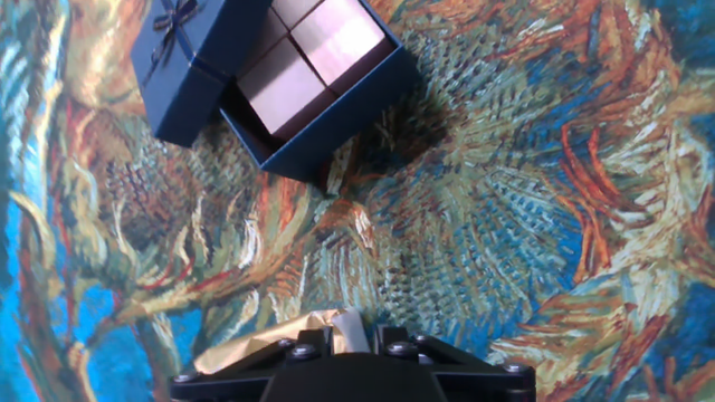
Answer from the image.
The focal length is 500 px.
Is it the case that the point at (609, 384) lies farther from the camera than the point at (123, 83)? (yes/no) no
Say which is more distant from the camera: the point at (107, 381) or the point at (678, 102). the point at (107, 381)
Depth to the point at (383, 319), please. 42.4 centimetres
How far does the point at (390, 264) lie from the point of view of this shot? 42.4 centimetres
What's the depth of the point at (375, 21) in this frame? 39.7 centimetres
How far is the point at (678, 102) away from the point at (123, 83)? 52.2 centimetres
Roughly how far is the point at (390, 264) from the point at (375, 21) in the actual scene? 19.6 centimetres
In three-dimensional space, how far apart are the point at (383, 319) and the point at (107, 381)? 29.9 centimetres
